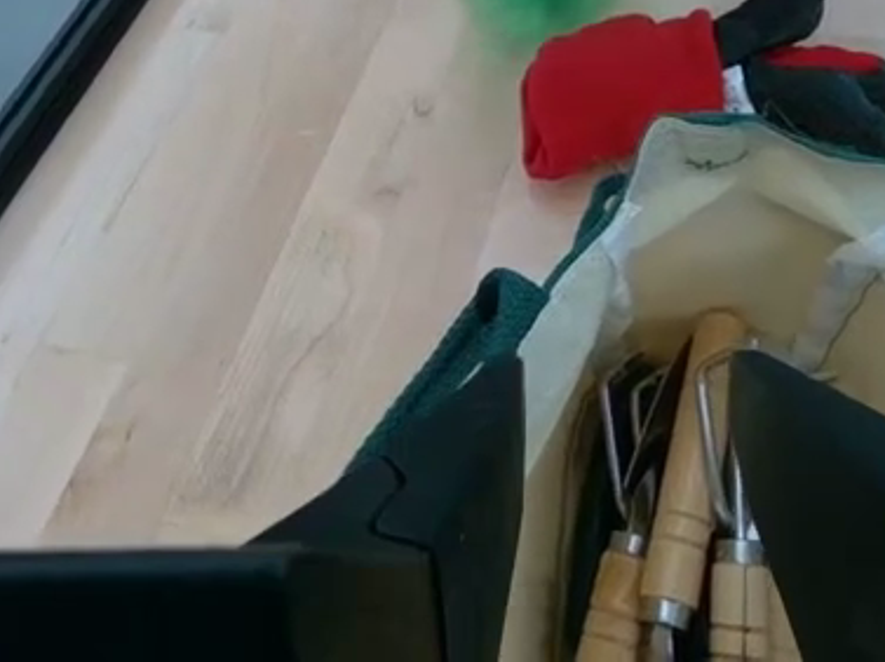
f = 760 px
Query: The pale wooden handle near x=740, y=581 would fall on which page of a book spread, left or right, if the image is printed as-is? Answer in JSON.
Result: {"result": "right"}
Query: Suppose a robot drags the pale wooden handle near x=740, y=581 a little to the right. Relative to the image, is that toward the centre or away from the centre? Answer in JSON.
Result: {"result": "away from the centre"}
